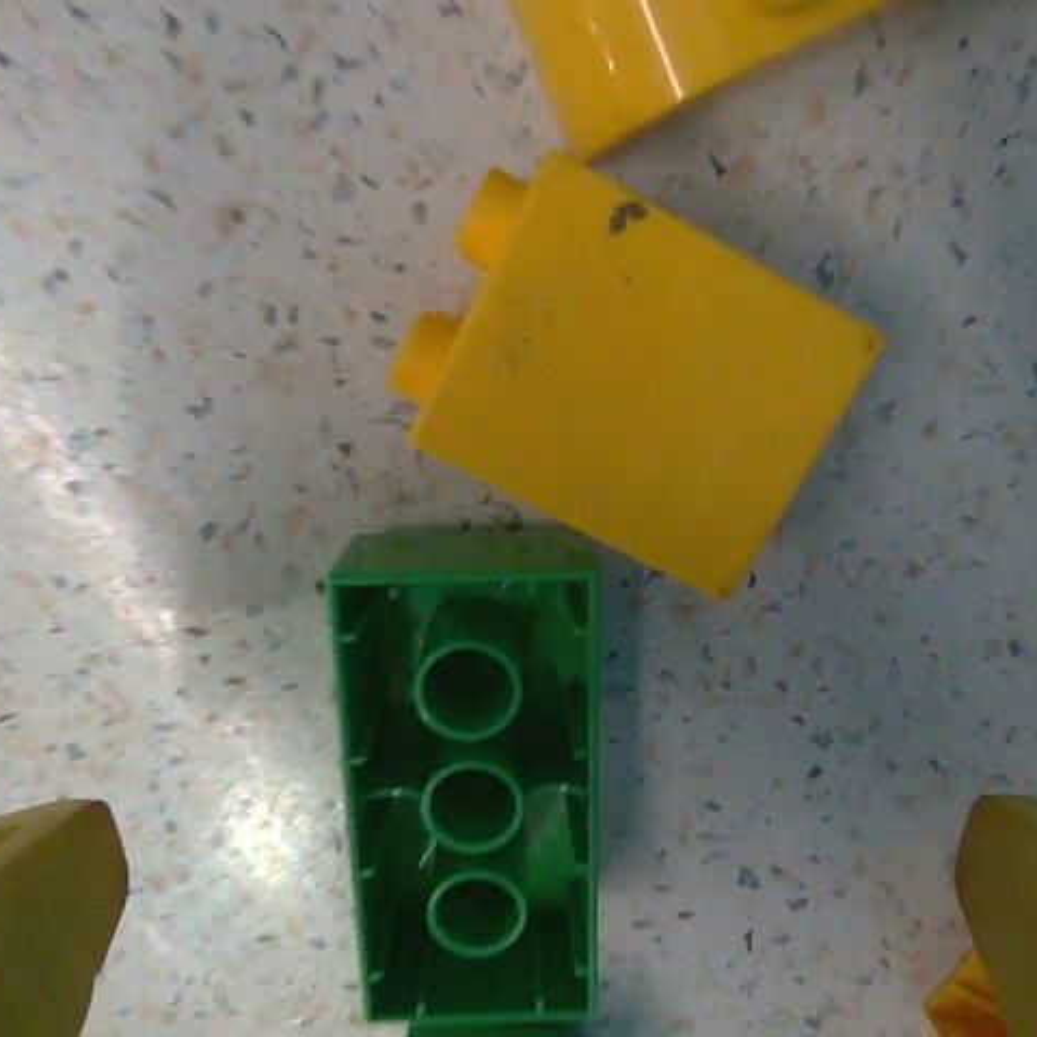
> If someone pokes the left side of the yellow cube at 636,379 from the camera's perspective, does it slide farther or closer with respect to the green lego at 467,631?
farther
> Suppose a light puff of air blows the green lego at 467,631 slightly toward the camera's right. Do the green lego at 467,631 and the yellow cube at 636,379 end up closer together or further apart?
closer together
